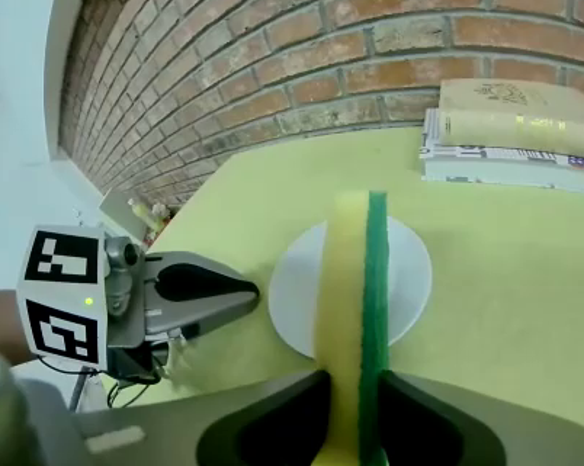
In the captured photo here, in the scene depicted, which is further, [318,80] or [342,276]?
[318,80]

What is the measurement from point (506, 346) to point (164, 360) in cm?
30.3

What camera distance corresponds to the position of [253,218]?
35.5 centimetres

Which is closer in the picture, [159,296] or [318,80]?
[159,296]

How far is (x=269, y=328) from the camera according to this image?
0.667 feet

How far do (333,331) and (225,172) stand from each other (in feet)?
1.801

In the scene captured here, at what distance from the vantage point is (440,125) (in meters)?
0.197

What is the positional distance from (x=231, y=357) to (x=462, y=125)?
34.2 centimetres

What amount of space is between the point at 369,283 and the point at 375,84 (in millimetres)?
383

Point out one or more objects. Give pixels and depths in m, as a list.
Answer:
- cloth [358, 286]: 0.103 m
- plate [301, 295]: 0.207 m

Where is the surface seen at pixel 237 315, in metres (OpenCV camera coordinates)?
(-0.056, 0.079, 0.212)

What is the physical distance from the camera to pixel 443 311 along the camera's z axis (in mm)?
134

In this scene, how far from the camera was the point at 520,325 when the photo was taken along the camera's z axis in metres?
0.092

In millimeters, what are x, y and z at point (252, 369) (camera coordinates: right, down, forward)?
(-42, 121, 183)

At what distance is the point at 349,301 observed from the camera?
10.2 centimetres

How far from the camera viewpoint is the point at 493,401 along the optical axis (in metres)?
0.039

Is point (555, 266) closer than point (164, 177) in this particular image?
Yes

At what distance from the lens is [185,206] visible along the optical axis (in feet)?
1.773
